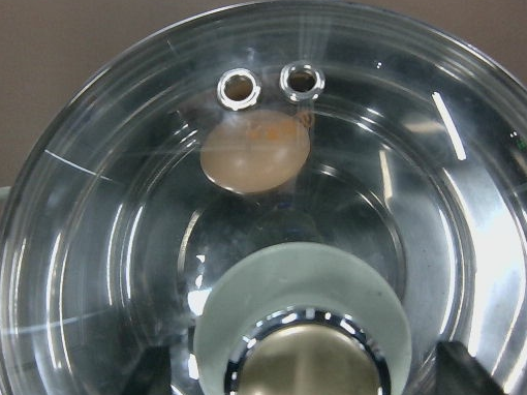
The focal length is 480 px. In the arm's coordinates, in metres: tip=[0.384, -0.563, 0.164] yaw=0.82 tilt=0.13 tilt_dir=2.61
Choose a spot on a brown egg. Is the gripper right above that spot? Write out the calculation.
Brown egg: at (254, 152)
Where the gripper would land: (301, 361)
Error right in the picture ≈ -0.019 m
Error up in the picture ≈ 0.078 m
Picture right, in the arm's axes = (cos(yaw), sin(yaw)) = (cos(0.82), sin(0.82)) = (0.682, 0.731)
Picture up, in the arm's axes = (-sin(yaw), cos(yaw)) = (-0.731, 0.682)
Move = error right * picture right + error up * picture up = -0.019 * (0.682, 0.731) + 0.078 * (-0.731, 0.682) = (-0.070, 0.039) m
Target = tip + move = (0.384, -0.563) + (-0.070, 0.039) = (0.314, -0.524) m
Distance to move = sqrt((-0.070)^2 + 0.039^2) = 0.080 m
Lined up (within 0.02 m)? 0.080 >= 0.02, so no
